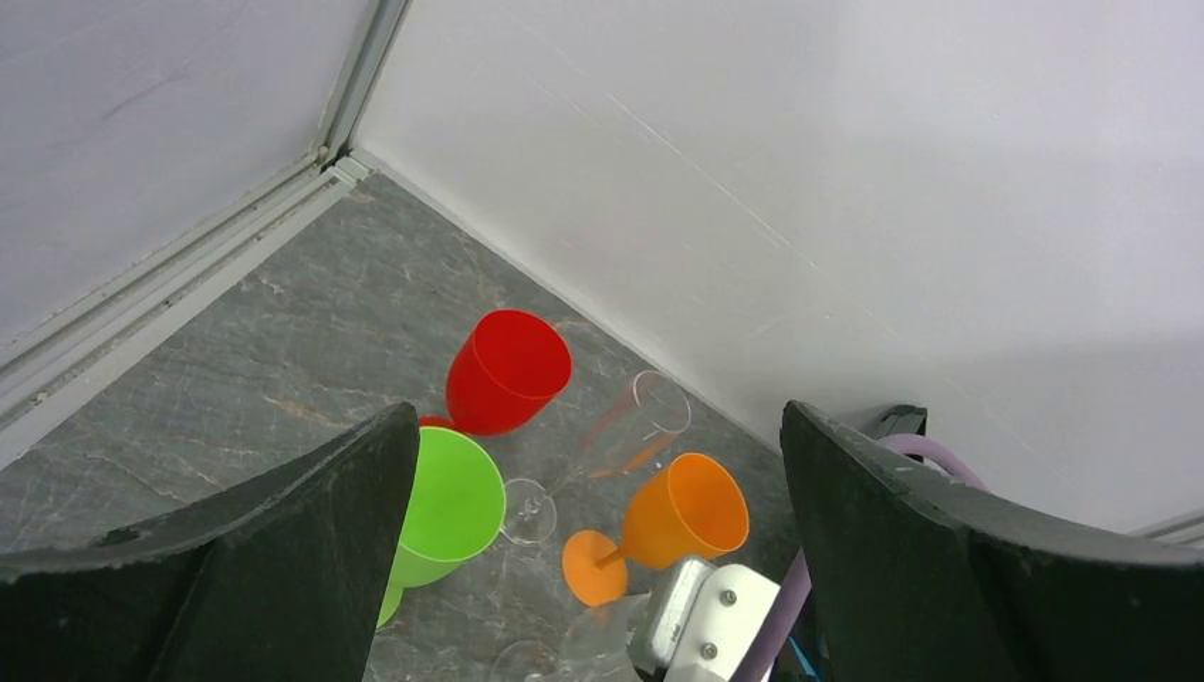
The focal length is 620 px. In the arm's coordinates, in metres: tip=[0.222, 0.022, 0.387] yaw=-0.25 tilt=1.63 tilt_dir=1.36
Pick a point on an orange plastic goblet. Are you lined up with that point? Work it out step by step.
Orange plastic goblet: at (687, 532)
Spot straight below the gripper: below the picture
Gap right in the picture ≈ 0.223 m
Gap up in the picture ≈ 0.123 m
Picture right, in the arm's axes = (cos(yaw), sin(yaw)) = (cos(-0.25), sin(-0.25)) = (0.969, -0.247)
Picture up, in the arm's axes = (-sin(yaw), cos(yaw)) = (0.247, 0.969)
Move = gap right × picture right + gap up × picture up = 0.223 × (0.969, -0.247) + 0.123 × (0.247, 0.969) = (0.246, 0.064) m
New position = tip + move = (0.222, 0.022) + (0.246, 0.064) = (0.468, 0.086) m
Distance to move = √(0.246² + 0.064²) = 0.254 m
Lined up (within 0.02 m)? 0.254 ≥ 0.02, so no
